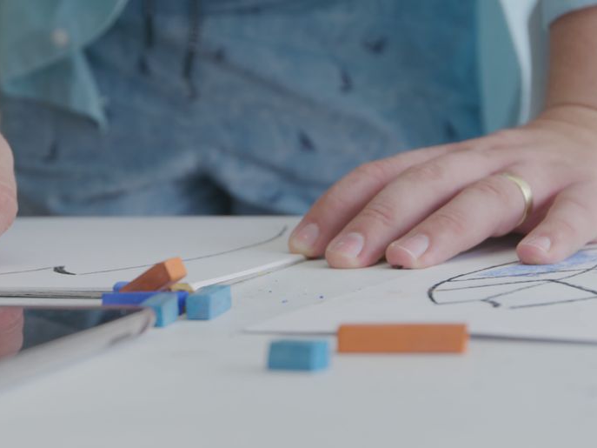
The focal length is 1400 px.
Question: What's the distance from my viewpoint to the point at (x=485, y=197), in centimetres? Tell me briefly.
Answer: Roughly 60.4 cm.

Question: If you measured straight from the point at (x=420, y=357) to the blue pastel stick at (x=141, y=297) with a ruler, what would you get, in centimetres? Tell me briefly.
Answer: The distance is about 10.6 cm.

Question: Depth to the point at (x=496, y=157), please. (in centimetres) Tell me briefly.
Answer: 64.4 cm or so.

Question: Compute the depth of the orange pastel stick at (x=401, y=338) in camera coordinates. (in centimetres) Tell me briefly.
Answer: The orange pastel stick at (x=401, y=338) sits about 43.5 cm away.

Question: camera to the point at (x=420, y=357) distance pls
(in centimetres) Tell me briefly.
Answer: That's 43.2 cm.

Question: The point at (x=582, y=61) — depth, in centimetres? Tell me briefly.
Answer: I'd say 71.6 cm.

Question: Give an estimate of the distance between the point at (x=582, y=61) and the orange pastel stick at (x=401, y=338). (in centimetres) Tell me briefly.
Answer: Best guess: 33.4 cm.

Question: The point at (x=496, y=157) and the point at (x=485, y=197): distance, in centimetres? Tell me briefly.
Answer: Best guess: 4.7 cm.

